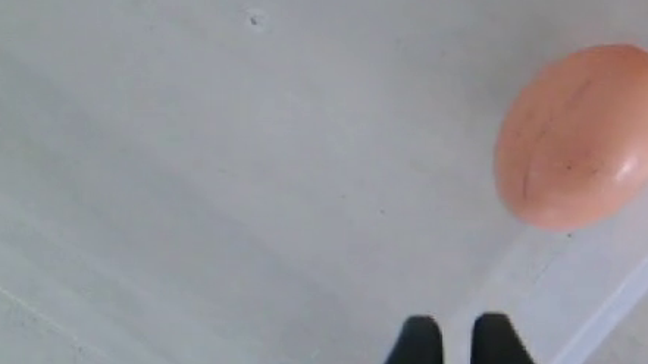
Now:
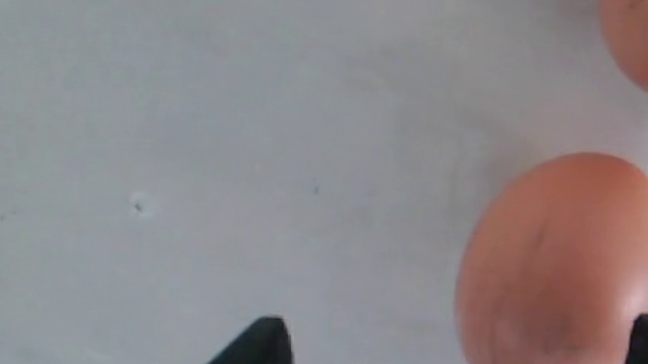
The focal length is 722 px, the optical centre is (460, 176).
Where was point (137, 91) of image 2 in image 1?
out of view
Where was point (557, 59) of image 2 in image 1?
out of view
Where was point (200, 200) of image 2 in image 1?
[299, 30]
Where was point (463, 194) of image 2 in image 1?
[511, 73]
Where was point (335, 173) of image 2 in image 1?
[415, 33]
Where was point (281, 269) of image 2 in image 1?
[349, 102]
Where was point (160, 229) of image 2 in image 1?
[259, 47]
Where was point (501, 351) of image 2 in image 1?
[531, 172]
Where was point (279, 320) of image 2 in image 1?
on the gripper
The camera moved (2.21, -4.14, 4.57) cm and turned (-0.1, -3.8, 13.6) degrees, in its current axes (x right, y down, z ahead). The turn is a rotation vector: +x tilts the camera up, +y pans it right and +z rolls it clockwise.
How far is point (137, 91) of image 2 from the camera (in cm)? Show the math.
Same point in image 1: out of view, so can't triangulate
Depth by eye ≈ 18.1 cm
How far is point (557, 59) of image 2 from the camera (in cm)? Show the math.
Same point in image 1: out of view, so can't triangulate
Depth by eye ≈ 16.4 cm
